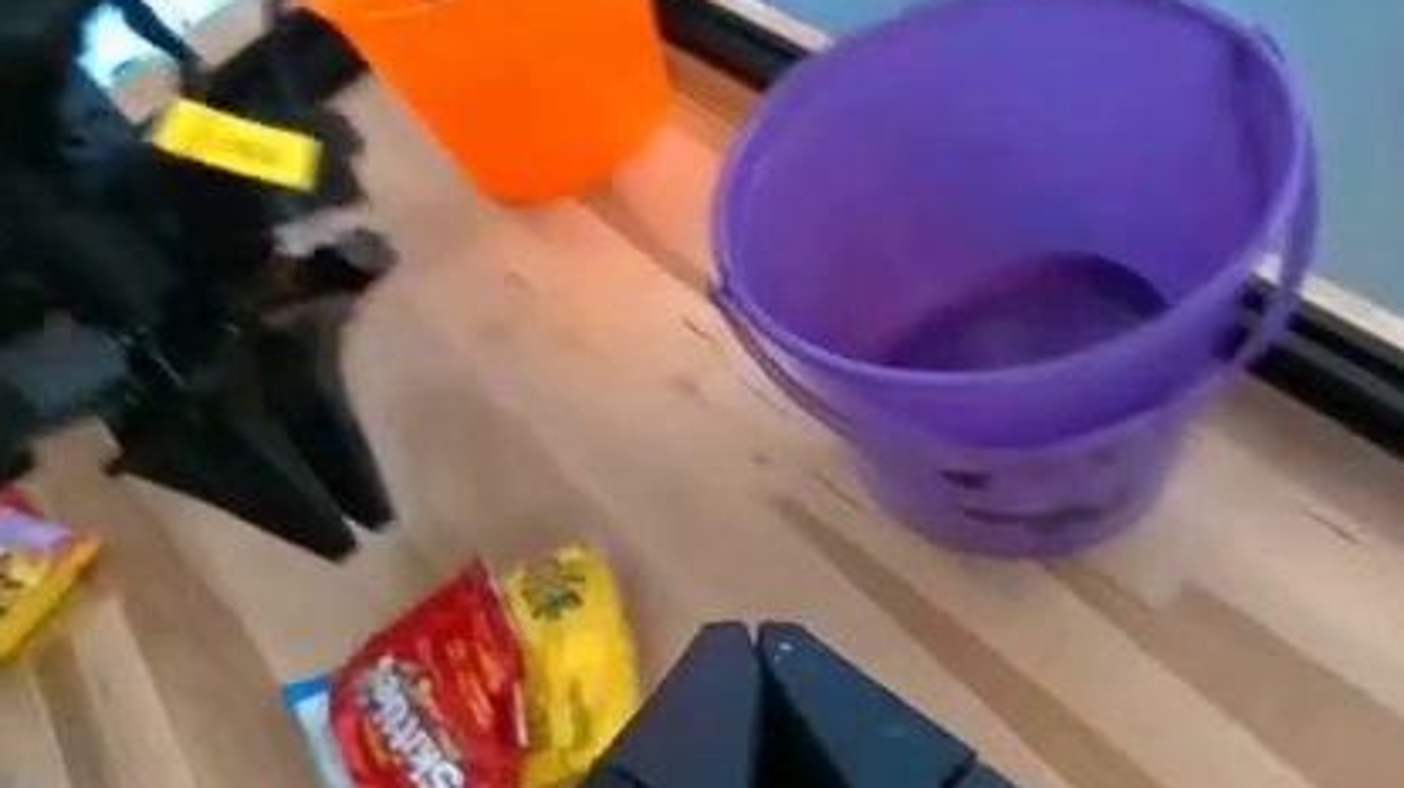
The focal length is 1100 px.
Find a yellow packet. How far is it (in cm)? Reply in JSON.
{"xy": [559, 586], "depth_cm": 36.8}
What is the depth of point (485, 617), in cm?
36.7
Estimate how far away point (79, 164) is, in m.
0.324
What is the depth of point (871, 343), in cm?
36.2
